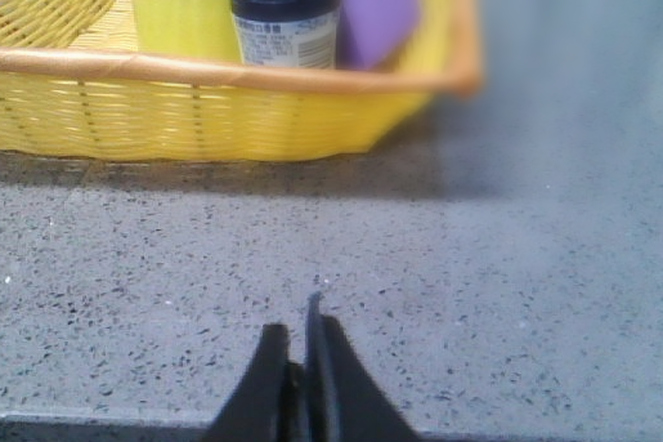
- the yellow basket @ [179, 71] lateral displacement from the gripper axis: left: 4.6 cm
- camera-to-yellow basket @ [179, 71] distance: 23.7 cm
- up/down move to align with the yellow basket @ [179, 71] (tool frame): up: 3.1 cm
